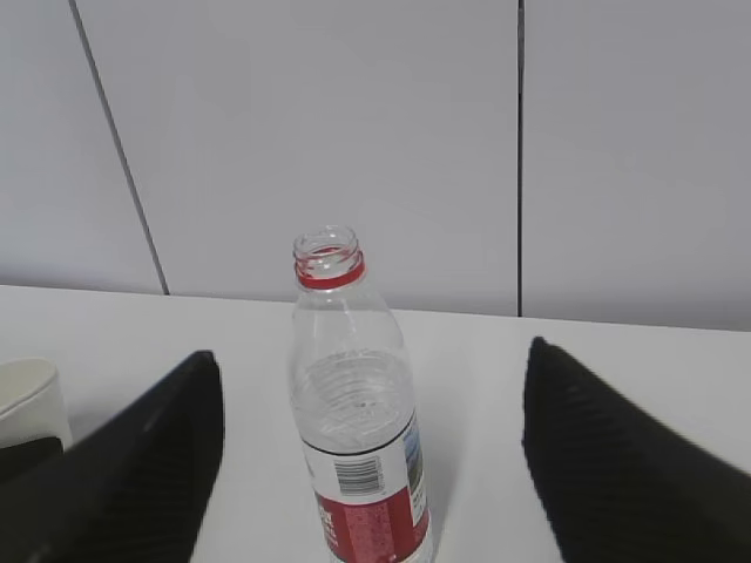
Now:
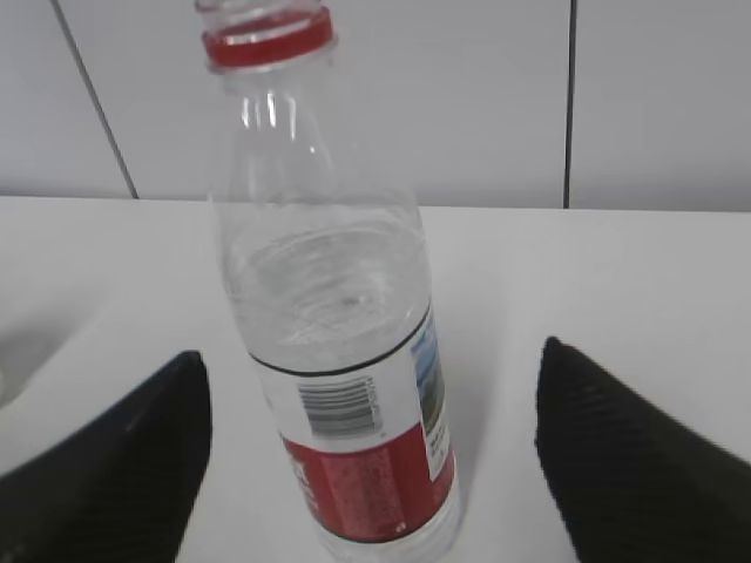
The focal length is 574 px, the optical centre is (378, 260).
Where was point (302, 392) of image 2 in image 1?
[336, 465]
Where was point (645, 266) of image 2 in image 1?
hidden
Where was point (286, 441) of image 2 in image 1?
[321, 498]
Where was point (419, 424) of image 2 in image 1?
[406, 486]
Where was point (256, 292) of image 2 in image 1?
[311, 403]
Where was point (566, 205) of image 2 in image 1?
[520, 314]
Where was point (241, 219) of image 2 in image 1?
[304, 360]
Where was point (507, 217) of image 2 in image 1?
[473, 322]
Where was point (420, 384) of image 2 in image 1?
[408, 460]
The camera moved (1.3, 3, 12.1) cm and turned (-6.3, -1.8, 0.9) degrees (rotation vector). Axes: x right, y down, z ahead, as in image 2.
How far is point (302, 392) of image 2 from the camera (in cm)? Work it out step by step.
Same point in image 1: (336, 465)
Lens distortion: small
Corrected for the turn = (336, 465) rotated by (6.3, 1.8, -0.9) degrees = (358, 396)
Parallax in x = 358 - 302 = 56 px
Pixels from centre = 358 - 378 = -20 px
Depth = (focal length · move right - pixels from centre · move ahead) / parallax = (574 · 1.3 - (-20) · 12.1) / 56 = (746.2 - (-242)) / 56 = 988.2 / 56 = 17.6 cm
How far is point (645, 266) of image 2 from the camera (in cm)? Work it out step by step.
Same point in image 1: hidden, so can't triangulate
Depth by eye ≈ 36.9 cm
